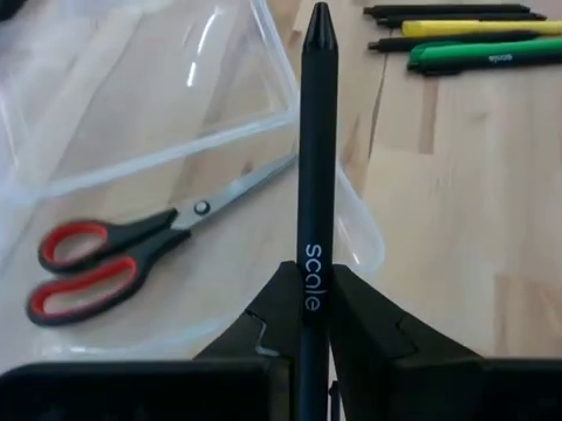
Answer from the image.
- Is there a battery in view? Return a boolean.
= False
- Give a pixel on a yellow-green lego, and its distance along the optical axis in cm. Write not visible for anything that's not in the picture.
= not visible
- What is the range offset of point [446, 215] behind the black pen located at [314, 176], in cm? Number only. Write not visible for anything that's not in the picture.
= 15.3
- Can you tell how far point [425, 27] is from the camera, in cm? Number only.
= 32.0
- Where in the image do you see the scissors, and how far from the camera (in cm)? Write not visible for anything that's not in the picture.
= [141, 243], 24.5 cm
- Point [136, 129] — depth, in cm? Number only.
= 29.8
